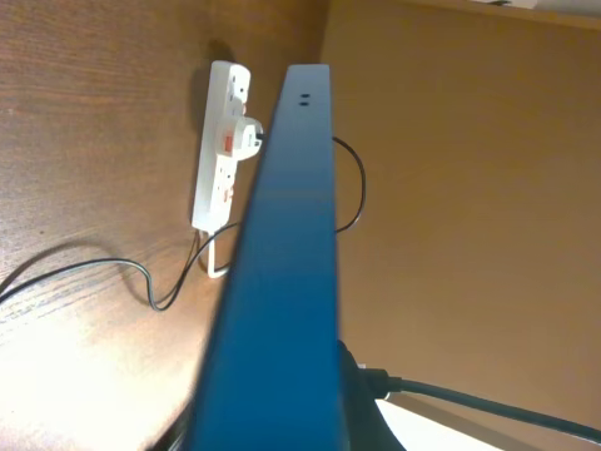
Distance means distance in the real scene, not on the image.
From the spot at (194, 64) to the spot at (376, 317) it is 65.6 cm.
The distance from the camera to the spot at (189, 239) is 52.9 cm.
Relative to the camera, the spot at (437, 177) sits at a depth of 78.8 cm.
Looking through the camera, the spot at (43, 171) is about 30.1 cm away.
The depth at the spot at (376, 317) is 89.5 cm.
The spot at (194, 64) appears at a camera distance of 43.6 cm.
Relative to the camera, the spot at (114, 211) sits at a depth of 38.2 cm.
